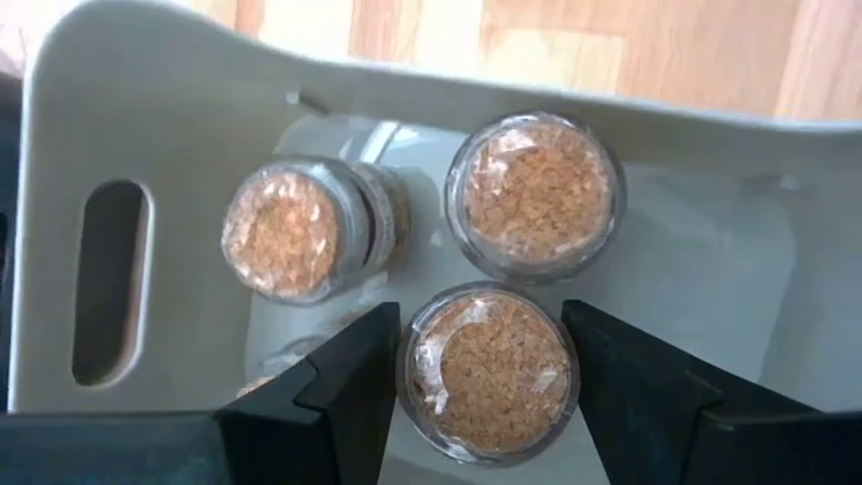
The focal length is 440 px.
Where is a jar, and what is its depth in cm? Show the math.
Position in the image: (534, 189)
Edges: (470, 260), (593, 136)
Apparent size = √((593 − 470)² + (260 − 136)²) = 175 px
Actual size ≈ 3.6 cm
Distance from the camera = focal length × actual size ÷ apparent size = 440 × 3.6 ÷ 175 = 9.1 cm
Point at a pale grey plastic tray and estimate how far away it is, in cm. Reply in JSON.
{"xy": [159, 112], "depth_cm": 11.1}
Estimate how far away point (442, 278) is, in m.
0.155
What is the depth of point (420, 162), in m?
0.154
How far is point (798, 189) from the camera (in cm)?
13.3
